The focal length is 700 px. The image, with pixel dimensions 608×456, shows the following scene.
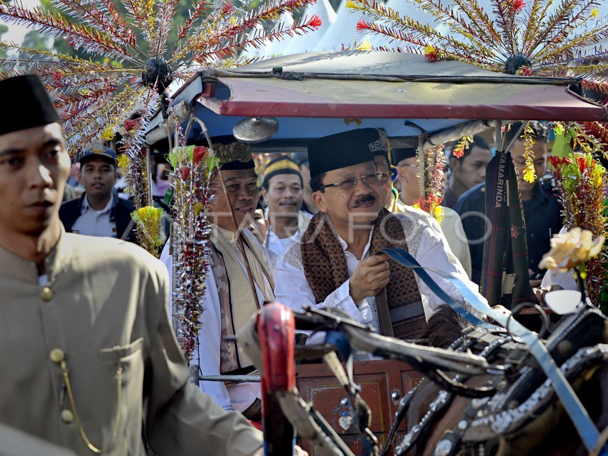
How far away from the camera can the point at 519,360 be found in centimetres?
201

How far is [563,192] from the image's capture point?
13.6 feet

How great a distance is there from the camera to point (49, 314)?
6.42 feet

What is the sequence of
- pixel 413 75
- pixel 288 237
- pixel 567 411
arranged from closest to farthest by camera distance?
pixel 567 411 → pixel 413 75 → pixel 288 237

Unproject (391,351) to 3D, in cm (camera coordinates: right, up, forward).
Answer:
(24, -33, 189)

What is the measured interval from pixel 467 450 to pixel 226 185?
111 inches

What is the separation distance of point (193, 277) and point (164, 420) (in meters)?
1.36

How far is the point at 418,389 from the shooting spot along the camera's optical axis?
2.61 m

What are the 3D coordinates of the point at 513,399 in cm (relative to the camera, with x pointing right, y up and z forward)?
(56, -46, 187)

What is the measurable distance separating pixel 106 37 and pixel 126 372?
2561mm

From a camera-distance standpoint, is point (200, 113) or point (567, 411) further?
point (200, 113)

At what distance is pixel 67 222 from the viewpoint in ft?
23.8

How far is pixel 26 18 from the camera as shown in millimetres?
3863

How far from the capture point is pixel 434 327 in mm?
3066

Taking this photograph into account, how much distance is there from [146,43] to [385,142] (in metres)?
1.66

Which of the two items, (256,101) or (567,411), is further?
(256,101)

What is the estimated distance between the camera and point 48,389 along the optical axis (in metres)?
1.93

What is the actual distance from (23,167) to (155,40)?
7.96 feet

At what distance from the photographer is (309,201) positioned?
8523 millimetres

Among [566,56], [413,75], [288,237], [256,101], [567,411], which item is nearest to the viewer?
[567,411]

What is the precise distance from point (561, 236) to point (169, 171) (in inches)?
87.0

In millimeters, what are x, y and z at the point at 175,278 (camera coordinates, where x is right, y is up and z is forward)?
(-660, -258, 3583)

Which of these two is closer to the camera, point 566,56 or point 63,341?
point 63,341
